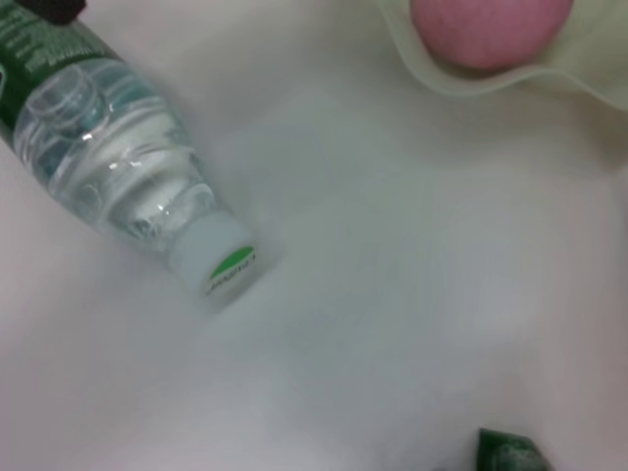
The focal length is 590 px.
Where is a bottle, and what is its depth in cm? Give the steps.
Position in the image: (103, 142)
Opposite edges: (62, 205), (161, 98)
Apparent size = √((161 - 62)² + (205 - 98)²) = 146 px
True size ≈ 5.5 cm
Depth = focal length × true size / apparent size = 590 × 5.5 / 146 = 22.2 cm
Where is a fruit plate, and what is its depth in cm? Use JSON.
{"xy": [585, 59], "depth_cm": 26.7}
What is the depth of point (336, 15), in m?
0.292
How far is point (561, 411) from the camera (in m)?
0.218
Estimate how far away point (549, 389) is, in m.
0.221
